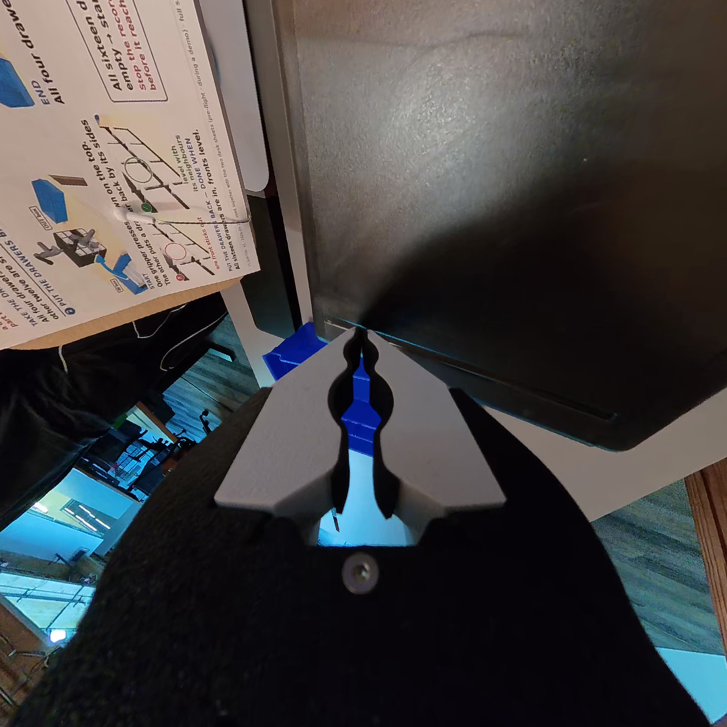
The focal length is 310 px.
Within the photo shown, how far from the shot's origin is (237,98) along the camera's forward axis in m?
0.308

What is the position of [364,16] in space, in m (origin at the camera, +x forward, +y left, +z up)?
(0.075, 0.000, 0.085)

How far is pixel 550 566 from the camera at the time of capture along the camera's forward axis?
54 mm

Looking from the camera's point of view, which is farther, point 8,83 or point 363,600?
point 8,83

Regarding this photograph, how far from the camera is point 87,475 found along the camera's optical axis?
3995 mm

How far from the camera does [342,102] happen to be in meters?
0.090

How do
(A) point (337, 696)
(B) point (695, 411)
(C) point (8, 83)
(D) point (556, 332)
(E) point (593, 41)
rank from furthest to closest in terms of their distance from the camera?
1. (B) point (695, 411)
2. (C) point (8, 83)
3. (D) point (556, 332)
4. (E) point (593, 41)
5. (A) point (337, 696)

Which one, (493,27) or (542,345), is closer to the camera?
(493,27)

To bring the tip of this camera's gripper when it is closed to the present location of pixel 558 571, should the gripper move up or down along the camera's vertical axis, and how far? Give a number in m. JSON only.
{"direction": "down", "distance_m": 0.051}

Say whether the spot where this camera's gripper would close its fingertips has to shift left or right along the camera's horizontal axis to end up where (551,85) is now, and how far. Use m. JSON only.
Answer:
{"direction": "right", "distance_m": 0.043}

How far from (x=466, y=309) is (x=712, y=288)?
0.064 metres

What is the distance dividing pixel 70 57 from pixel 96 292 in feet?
0.505

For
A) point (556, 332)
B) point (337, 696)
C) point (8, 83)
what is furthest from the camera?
point (8, 83)

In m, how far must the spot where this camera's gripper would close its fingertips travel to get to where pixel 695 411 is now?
0.406

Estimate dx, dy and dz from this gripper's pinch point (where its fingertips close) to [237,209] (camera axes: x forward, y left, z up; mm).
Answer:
(117, 112, 122)

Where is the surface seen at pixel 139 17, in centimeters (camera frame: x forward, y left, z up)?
(17.8, 13.1, 20.3)

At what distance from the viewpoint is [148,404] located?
6.034ft

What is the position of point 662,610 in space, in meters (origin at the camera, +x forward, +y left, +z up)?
(2.189, -2.146, -1.776)

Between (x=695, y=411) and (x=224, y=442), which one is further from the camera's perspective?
(x=695, y=411)

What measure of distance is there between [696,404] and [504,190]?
100mm

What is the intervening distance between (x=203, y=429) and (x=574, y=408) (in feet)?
14.302

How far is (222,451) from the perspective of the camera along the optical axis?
0.076 m

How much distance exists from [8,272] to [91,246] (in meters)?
0.054

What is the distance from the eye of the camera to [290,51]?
8.6cm

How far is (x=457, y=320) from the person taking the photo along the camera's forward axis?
0.403ft

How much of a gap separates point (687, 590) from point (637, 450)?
2570 millimetres

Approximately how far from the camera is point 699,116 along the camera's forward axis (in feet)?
0.206
